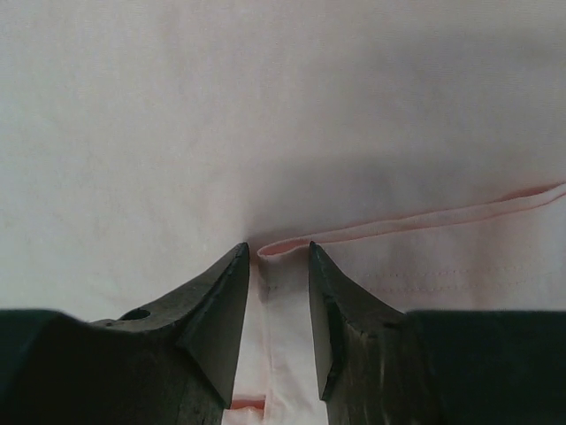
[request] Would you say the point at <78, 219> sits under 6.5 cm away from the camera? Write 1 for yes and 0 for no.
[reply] 0
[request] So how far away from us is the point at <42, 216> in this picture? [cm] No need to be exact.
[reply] The point at <42, 216> sits about 15 cm away.
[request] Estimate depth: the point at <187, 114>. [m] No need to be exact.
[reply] 0.14 m or so.
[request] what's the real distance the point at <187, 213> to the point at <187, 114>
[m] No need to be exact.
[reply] 0.04 m
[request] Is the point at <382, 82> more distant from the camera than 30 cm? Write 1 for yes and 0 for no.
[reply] 0
